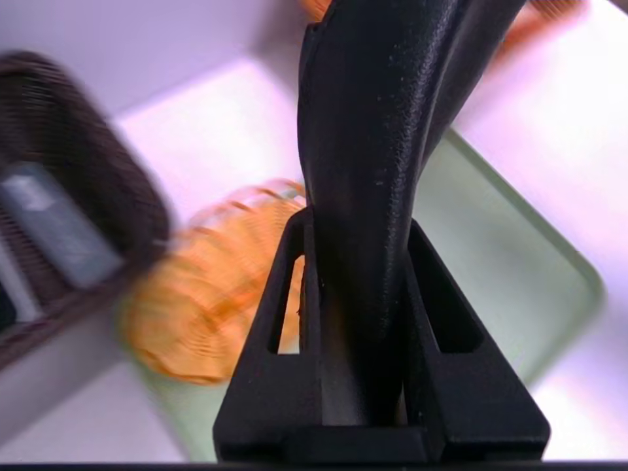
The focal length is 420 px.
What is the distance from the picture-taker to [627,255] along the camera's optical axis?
422mm

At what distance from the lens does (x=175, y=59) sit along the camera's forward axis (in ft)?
1.297

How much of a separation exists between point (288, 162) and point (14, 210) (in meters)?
0.234

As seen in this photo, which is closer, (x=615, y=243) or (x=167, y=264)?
(x=167, y=264)

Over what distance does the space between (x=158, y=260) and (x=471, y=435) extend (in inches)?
9.38

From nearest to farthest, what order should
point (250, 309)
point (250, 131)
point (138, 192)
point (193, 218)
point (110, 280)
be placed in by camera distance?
1. point (110, 280)
2. point (138, 192)
3. point (250, 309)
4. point (193, 218)
5. point (250, 131)

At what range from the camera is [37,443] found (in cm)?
29.6

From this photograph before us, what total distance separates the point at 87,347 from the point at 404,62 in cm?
33.6

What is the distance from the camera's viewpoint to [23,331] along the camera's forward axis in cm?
23.5

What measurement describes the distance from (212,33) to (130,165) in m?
0.191

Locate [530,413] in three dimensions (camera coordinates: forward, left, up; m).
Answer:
(0.066, -0.034, -0.028)

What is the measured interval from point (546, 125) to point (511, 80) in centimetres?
7.0

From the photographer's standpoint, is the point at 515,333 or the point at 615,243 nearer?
the point at 515,333

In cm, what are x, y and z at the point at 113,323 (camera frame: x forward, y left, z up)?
(33.4, 16.0, -7.0)

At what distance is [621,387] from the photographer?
1.205 feet

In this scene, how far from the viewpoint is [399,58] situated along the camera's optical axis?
2.92 inches

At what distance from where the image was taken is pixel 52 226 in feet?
1.091

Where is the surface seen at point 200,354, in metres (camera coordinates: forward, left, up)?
(0.302, 0.081, -0.085)

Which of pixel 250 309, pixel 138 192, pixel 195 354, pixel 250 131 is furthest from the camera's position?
pixel 250 131

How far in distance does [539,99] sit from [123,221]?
0.470m

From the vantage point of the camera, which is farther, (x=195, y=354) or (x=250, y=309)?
(x=250, y=309)

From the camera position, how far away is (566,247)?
16.33 inches

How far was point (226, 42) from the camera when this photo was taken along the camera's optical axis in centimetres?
41.9
